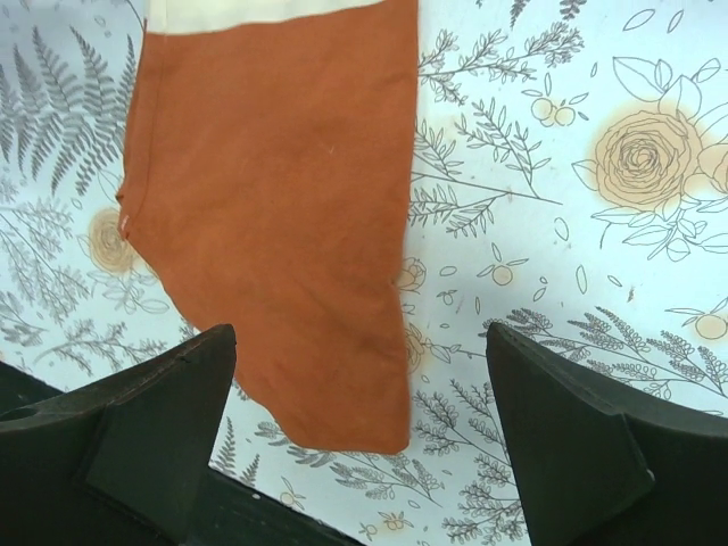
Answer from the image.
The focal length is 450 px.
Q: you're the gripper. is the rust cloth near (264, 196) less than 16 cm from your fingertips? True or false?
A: true
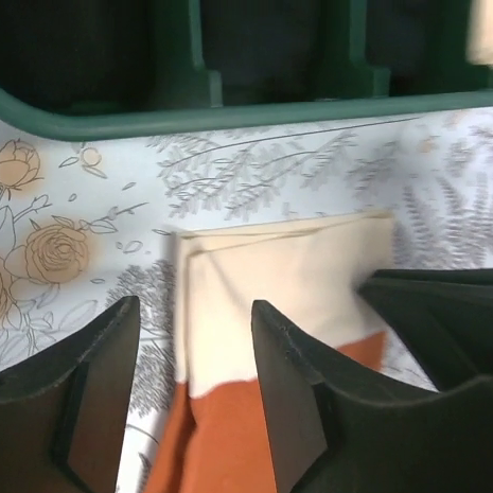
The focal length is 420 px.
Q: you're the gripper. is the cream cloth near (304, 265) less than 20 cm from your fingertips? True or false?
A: true
